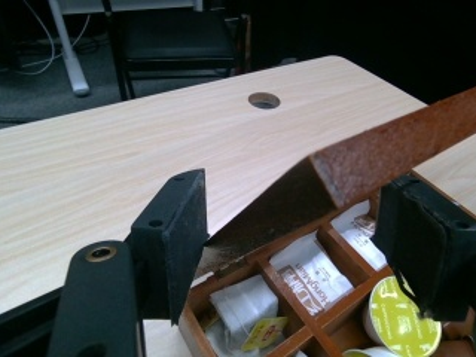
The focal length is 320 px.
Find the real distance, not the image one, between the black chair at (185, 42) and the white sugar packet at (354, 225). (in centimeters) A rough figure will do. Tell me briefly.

Close to 101 cm.

